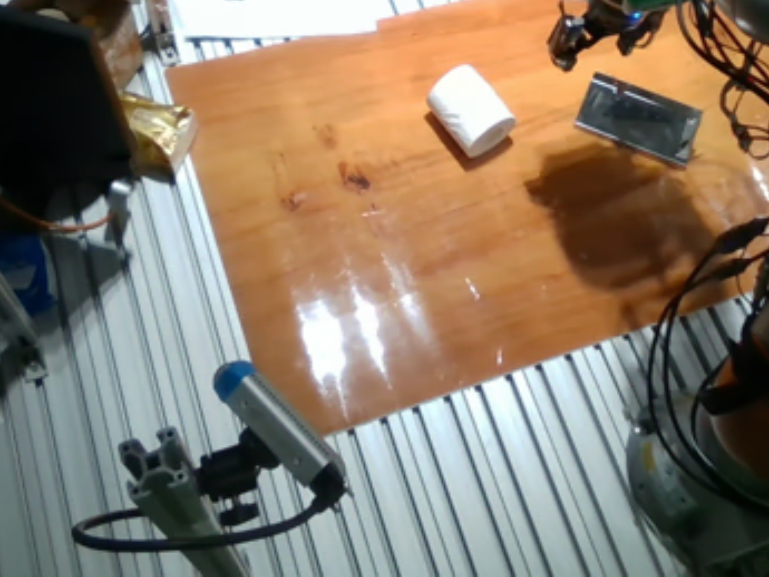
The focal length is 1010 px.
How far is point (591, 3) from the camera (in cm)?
122.7
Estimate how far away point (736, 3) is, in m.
0.875
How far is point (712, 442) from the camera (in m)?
0.994
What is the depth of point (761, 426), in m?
0.943
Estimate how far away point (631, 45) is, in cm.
133.1
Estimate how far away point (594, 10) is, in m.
1.225
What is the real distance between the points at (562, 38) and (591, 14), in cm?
4.7
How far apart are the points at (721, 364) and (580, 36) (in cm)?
46.9
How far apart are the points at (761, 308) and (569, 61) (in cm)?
46.4
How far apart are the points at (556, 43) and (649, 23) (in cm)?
13.2
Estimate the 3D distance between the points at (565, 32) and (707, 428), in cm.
50.5
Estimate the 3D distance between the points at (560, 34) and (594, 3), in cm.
6.0
